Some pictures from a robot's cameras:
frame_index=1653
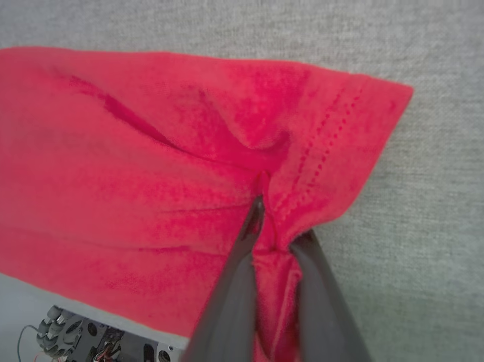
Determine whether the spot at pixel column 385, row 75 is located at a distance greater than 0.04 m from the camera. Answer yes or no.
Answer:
yes
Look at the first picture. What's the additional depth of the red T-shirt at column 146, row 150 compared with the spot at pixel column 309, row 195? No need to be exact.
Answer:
around 0.03 m
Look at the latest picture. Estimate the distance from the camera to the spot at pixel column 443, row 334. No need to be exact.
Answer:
around 0.08 m
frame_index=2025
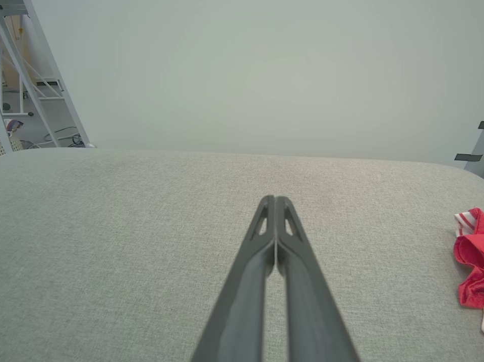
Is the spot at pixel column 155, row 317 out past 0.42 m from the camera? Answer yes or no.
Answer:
no
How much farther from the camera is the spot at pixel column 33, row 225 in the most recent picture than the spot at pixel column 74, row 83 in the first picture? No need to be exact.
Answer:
0.24 m
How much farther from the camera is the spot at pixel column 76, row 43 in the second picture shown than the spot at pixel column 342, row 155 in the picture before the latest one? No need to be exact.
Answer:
0.62 m
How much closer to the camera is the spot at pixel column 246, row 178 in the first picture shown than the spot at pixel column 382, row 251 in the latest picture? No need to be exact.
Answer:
0.18 m
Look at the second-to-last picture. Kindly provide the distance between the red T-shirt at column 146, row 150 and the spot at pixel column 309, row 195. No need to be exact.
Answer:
around 0.07 m
